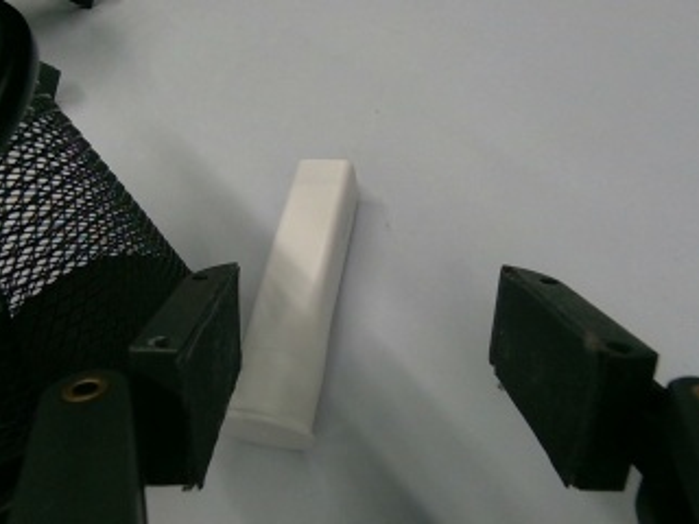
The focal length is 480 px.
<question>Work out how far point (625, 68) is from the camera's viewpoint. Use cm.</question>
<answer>Point (625, 68) sits about 19.0 centimeters away.</answer>
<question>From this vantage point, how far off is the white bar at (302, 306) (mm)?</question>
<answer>127 millimeters or so.</answer>
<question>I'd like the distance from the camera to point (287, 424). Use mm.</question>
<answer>The depth is 112 millimeters.</answer>
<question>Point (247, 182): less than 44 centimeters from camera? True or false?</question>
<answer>True.</answer>
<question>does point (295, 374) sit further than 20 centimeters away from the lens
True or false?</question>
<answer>False.</answer>
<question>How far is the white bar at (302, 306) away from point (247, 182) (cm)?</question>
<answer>Close to 7.6 centimeters.</answer>
